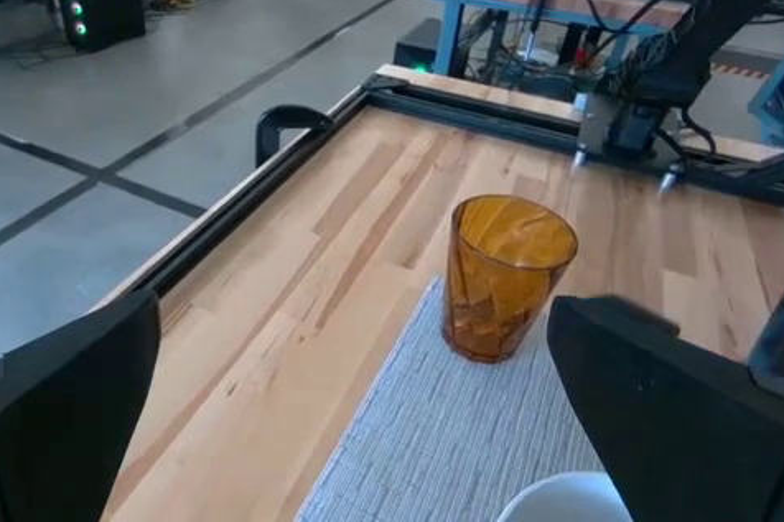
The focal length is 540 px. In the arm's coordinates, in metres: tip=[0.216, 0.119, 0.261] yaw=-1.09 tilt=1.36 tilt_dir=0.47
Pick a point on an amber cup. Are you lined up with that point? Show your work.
Amber cup: pixel (513, 249)
Where the gripper would land if lowered vertically: below the picture
Offset right in the picture ≈ 0.157 m
Offset up in the picture ≈ 0.286 m
Picture right, in the arm's axes = (cos(yaw), sin(yaw)) = (cos(-1.09), sin(-1.09)) = (0.462, -0.887)
Picture up, in the arm's axes = (-sin(yaw), cos(yaw)) = (0.887, 0.462)
Move = offset right × picture right + offset up × picture up = 0.157 × (0.462, -0.887) + 0.286 × (0.887, 0.462) = (0.326, -0.007) m
New position = tip + move = (0.216, 0.119) + (0.326, -0.007) = (0.542, 0.112) m
Length of the move = √(0.326² + (-0.007)²) = 0.326 m
Lined up (within 0.02 m)? 0.326 ≥ 0.02, so no
